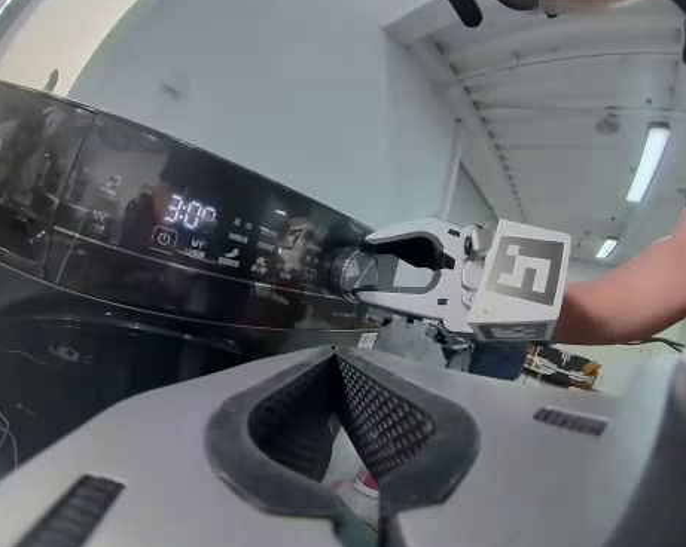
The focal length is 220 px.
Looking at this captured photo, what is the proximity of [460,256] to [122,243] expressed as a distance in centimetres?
28.1

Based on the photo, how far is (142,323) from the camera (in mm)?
141

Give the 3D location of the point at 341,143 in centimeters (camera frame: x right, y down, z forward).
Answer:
(-0.2, -69.5, 107.1)

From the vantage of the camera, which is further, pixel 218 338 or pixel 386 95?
pixel 386 95

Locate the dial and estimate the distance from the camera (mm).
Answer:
(351, 271), 244 mm

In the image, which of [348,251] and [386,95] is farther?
[386,95]

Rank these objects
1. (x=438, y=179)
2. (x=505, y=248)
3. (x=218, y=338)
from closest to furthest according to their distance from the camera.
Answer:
(x=505, y=248) → (x=218, y=338) → (x=438, y=179)

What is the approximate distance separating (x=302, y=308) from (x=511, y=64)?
7.714 feet

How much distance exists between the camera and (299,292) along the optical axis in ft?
0.742

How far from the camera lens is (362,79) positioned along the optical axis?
1029 millimetres

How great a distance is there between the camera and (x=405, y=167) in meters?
1.432

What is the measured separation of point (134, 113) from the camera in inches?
19.35

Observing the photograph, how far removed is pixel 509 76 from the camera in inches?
47.65

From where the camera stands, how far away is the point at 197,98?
1.996 feet

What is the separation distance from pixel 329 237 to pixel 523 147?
3.143 metres

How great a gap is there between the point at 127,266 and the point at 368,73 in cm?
154.9

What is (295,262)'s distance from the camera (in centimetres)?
21.4

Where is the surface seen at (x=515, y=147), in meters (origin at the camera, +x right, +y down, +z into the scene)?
(2.123, -1.425, 2.075)
